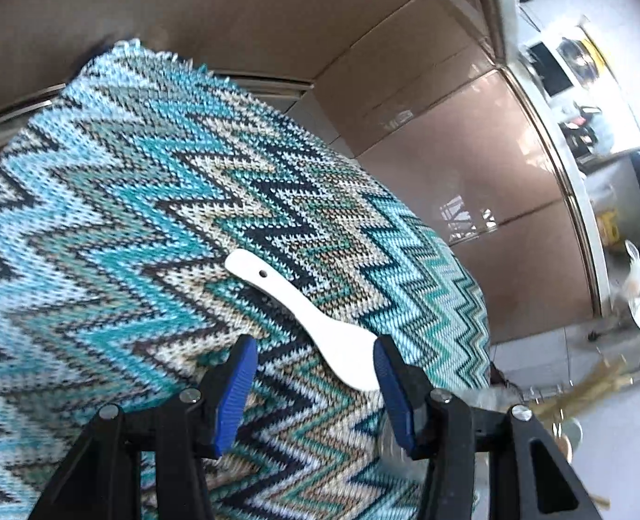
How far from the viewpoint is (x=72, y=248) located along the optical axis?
0.100m

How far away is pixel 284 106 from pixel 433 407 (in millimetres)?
449

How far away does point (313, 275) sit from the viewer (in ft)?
0.641

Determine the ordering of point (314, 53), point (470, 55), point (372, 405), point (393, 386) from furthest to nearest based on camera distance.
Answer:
1. point (470, 55)
2. point (314, 53)
3. point (372, 405)
4. point (393, 386)

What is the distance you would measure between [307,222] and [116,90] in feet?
0.566

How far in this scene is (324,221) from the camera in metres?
0.219

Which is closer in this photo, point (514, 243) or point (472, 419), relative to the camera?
point (472, 419)

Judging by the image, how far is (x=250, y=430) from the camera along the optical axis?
0.430ft

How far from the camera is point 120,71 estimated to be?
135 millimetres

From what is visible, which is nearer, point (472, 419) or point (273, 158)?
point (472, 419)

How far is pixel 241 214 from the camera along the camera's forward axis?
0.563ft

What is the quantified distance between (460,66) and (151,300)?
0.772 m

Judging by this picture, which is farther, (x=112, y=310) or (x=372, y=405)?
(x=372, y=405)

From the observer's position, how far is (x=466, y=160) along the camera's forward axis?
31.20 inches

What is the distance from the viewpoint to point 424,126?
0.828 meters

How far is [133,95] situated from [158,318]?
5.90 inches

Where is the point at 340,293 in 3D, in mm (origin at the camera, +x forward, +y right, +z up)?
(207, 15, -24)

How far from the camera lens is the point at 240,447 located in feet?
0.407

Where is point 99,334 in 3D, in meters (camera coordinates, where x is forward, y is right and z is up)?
(0.099, -0.101, -0.034)

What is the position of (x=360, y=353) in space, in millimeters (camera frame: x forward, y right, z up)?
(188, 28, -64)

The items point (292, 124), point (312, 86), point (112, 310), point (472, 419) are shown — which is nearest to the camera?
point (472, 419)

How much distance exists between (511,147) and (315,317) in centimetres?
86.5

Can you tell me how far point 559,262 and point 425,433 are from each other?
99.0cm
